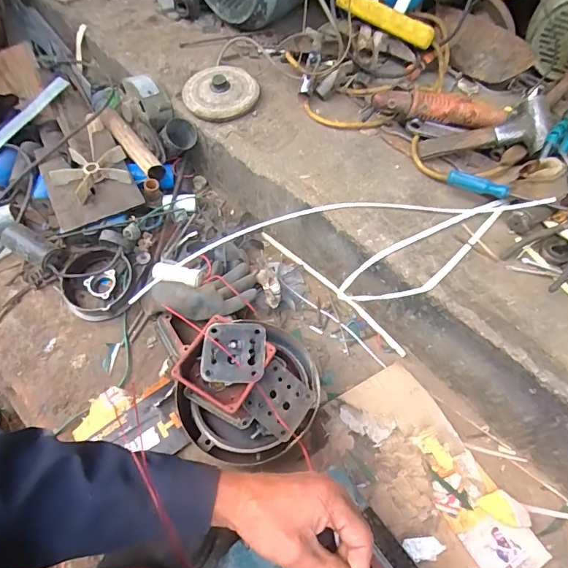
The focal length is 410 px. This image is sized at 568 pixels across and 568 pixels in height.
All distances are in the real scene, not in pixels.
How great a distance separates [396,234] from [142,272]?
0.45 meters

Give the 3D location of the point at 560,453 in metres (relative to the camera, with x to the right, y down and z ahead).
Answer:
(0.373, 0.228, 0.560)

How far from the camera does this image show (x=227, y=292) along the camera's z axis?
69.2 cm

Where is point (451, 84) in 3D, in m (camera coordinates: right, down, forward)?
(0.335, -0.399, 0.826)

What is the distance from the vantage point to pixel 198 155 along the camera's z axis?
85.9 cm

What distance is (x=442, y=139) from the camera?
0.68m

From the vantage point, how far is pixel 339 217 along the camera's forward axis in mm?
649

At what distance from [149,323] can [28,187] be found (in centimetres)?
41.7

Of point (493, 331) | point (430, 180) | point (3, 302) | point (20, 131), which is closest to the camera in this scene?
point (493, 331)

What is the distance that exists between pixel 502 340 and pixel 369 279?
0.676 feet

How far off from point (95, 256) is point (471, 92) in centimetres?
79.4

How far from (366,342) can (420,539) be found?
294 millimetres

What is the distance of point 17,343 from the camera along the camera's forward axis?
0.72m

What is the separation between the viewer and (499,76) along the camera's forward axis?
785mm

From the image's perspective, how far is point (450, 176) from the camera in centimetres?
63.3

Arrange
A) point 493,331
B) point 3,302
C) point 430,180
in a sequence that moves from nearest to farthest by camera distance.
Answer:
point 493,331 → point 430,180 → point 3,302

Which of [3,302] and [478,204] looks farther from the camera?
[3,302]

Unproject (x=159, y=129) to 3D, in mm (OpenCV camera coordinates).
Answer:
(-259, -322, 862)

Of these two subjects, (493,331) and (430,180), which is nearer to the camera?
(493,331)

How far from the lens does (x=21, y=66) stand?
40.45 inches

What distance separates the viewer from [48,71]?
1.06 meters

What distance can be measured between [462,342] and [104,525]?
18.84 inches

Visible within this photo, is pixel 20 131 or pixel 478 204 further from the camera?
pixel 20 131
